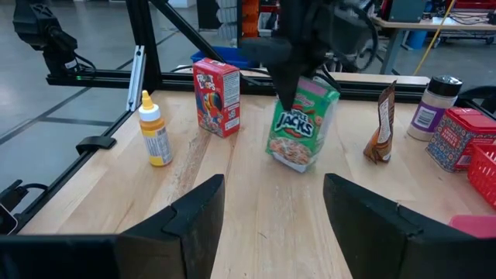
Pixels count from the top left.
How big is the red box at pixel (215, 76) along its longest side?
5.1 in.
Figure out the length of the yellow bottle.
4.6 in.
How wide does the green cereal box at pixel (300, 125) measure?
3.1 in.
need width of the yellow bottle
1.2 in.
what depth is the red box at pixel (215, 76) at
15.8 in.
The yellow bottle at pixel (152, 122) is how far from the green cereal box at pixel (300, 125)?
8.1 in.
